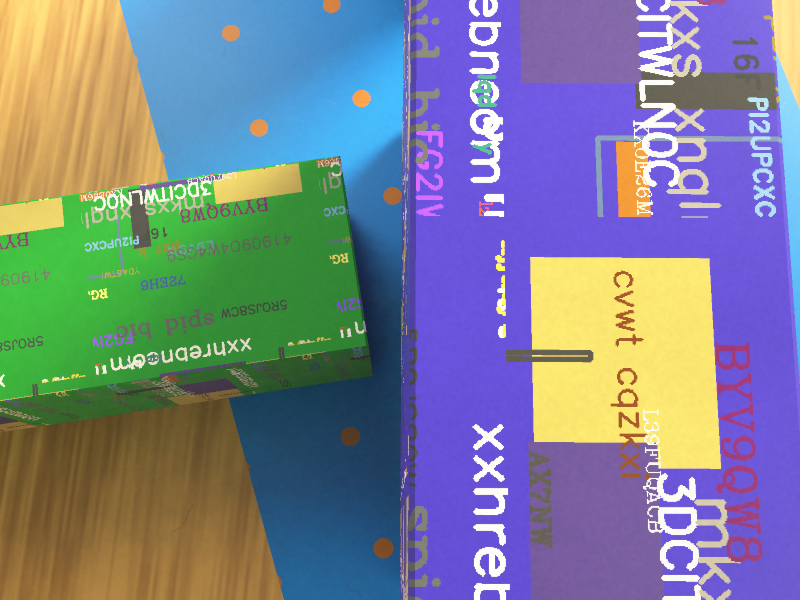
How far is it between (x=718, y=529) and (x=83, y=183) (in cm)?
37.0

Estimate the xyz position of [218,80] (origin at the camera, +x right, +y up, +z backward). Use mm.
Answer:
(-79, 96, -457)

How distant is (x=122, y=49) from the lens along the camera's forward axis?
0.461 m

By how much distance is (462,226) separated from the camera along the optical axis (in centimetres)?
14.0

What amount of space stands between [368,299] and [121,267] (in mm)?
111

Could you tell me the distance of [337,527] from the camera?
41.9 centimetres

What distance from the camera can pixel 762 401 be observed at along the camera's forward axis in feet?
0.446

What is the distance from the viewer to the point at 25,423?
0.411m

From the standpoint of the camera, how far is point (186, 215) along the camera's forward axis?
369mm

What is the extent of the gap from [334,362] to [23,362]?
4.22 inches

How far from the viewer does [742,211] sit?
0.141 meters

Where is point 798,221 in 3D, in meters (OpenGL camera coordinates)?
(0.169, 0.033, -0.445)

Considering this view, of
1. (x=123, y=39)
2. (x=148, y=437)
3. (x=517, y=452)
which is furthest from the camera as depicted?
(x=123, y=39)

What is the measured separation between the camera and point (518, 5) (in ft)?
0.482

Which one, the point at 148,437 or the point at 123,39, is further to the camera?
the point at 123,39

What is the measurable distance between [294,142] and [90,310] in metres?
0.130

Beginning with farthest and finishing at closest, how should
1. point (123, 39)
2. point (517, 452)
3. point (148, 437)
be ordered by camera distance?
point (123, 39), point (148, 437), point (517, 452)

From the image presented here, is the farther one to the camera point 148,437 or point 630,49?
point 148,437

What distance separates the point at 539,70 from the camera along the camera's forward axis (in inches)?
5.71

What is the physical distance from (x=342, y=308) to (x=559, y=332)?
0.750 ft

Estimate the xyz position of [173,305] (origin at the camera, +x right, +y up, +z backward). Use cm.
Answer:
(-7.8, -0.2, -36.3)

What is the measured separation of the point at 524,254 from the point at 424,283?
1.4cm

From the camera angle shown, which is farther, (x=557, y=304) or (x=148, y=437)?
(x=148, y=437)
